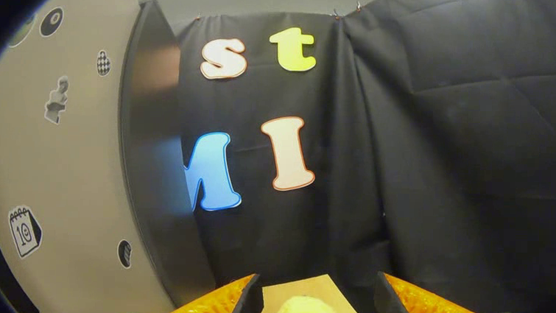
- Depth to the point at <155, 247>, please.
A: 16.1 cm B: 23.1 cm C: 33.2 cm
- C
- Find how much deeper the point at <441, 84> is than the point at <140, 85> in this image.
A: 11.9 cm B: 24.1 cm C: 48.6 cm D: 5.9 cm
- B
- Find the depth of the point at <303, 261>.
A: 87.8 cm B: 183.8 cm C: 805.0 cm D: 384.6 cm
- A
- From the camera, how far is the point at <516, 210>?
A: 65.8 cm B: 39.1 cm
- B
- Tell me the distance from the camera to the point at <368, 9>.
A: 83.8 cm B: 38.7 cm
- A
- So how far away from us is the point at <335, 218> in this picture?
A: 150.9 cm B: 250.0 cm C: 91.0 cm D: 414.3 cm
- C
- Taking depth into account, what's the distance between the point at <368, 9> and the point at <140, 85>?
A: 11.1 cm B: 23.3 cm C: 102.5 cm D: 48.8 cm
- C
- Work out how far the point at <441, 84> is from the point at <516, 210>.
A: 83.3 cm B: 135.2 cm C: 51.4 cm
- C
